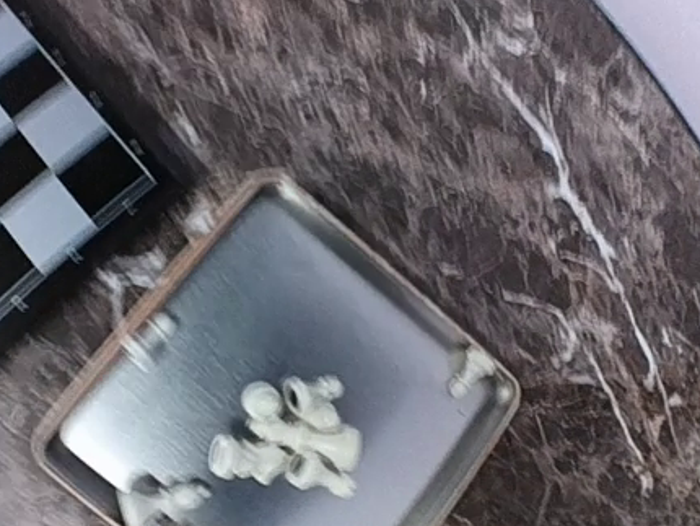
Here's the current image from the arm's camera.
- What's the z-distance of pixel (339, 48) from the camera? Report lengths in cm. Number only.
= 29.0
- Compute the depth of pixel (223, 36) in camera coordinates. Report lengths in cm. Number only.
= 27.2
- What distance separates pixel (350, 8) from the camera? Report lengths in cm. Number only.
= 29.8
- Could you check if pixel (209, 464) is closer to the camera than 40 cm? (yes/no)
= Yes.
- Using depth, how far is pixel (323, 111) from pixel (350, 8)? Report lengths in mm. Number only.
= 72
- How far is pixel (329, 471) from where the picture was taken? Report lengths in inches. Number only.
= 9.3
